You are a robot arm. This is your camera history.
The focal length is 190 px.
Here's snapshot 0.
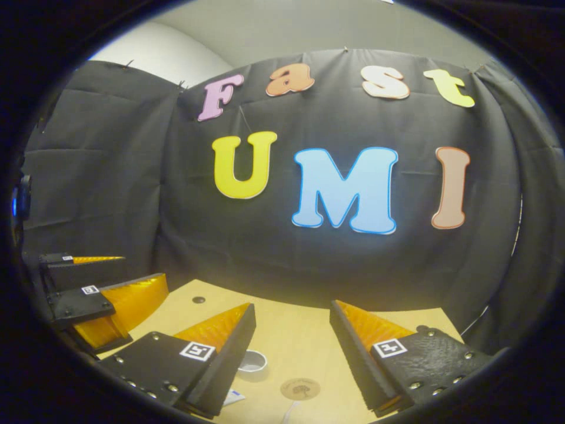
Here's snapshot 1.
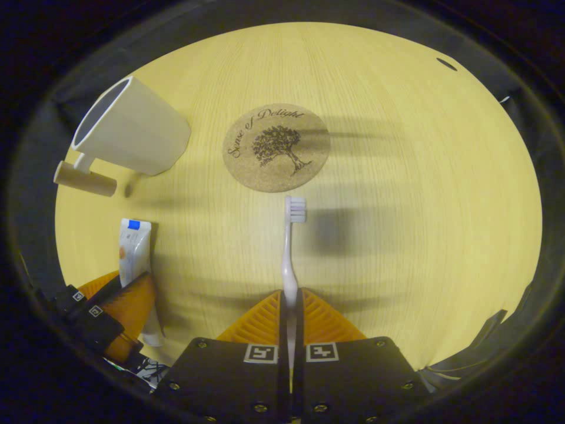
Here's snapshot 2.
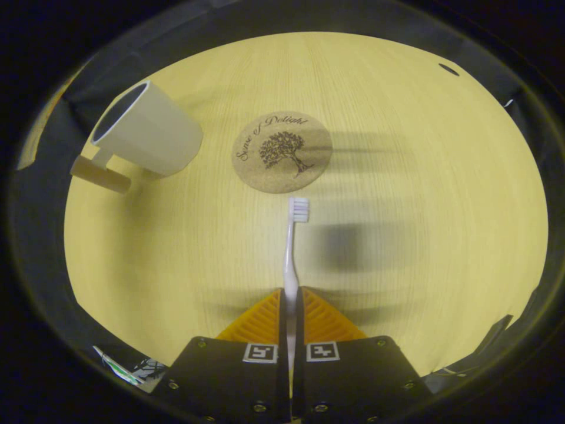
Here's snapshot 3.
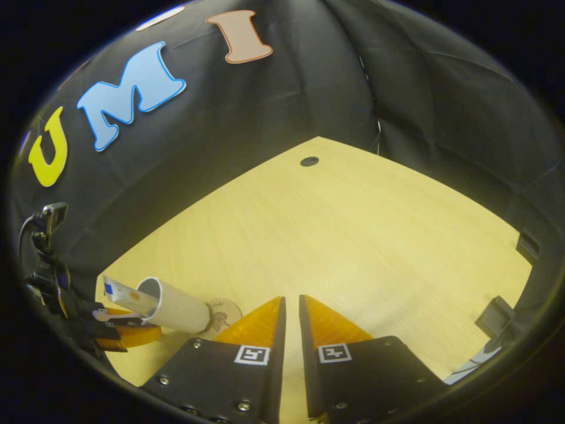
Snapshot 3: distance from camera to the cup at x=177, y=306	0.18 meters
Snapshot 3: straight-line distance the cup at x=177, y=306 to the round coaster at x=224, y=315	0.08 meters
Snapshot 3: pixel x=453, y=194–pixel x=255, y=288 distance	0.40 meters
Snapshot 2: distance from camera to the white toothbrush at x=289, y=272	0.13 meters
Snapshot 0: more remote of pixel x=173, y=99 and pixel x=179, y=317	Pixel x=173, y=99
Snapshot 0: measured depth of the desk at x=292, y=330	0.49 meters
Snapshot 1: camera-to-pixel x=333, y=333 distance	0.08 meters
